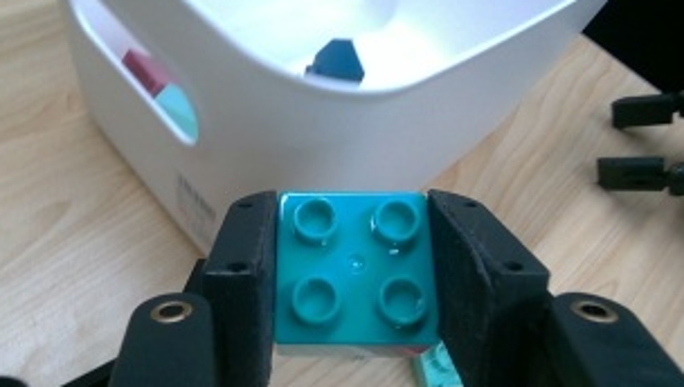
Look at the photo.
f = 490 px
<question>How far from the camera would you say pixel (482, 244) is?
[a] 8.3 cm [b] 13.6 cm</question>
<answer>a</answer>
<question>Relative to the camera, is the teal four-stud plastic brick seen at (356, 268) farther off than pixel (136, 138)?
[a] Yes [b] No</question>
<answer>b</answer>
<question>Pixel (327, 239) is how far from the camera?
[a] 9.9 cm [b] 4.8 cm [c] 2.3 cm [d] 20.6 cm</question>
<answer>a</answer>
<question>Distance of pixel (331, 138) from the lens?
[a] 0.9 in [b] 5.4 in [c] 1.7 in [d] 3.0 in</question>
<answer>b</answer>
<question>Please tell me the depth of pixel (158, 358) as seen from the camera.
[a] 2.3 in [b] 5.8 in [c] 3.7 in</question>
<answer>a</answer>
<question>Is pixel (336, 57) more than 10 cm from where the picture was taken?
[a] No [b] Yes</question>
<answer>b</answer>
